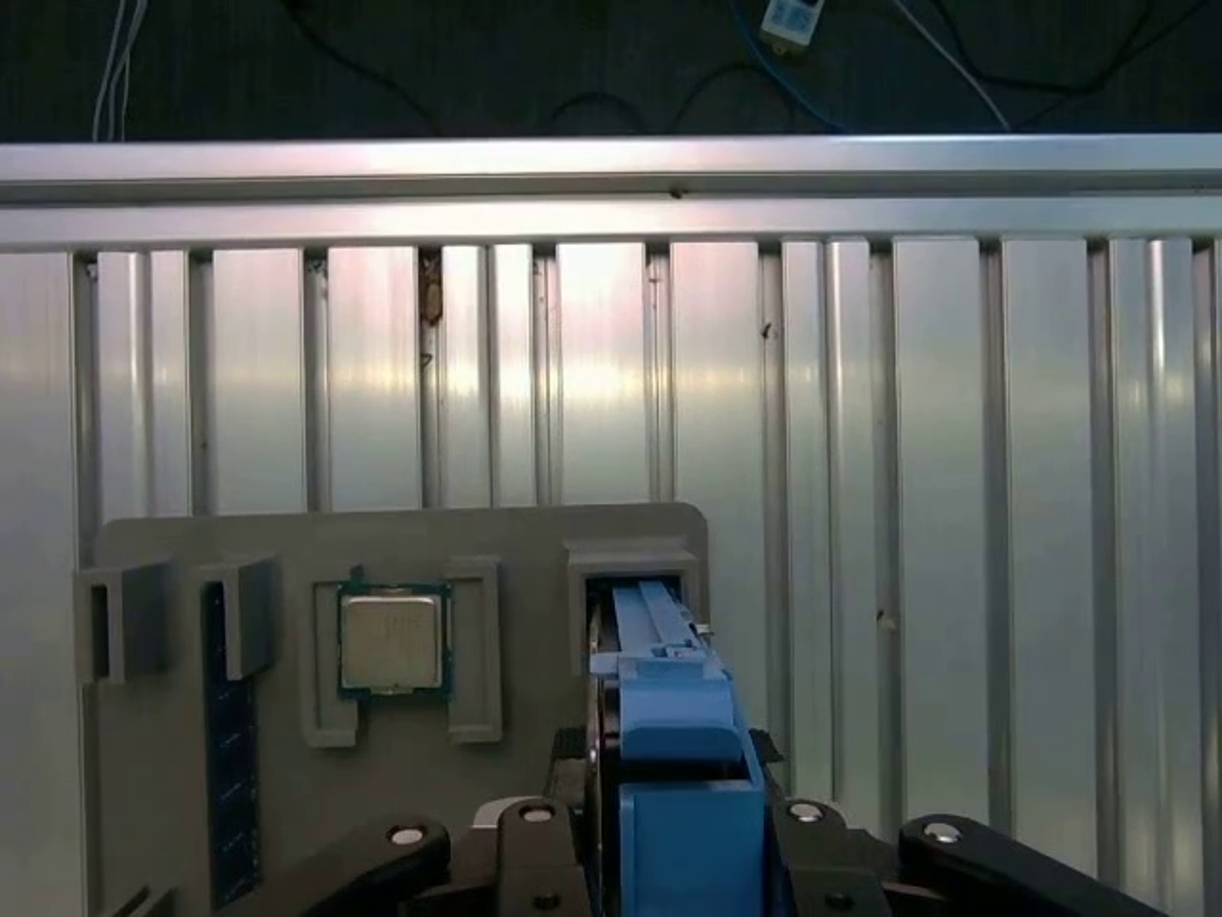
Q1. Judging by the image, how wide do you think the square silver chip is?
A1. 3.3 centimeters.

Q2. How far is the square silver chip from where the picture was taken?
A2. 24.3 centimeters.

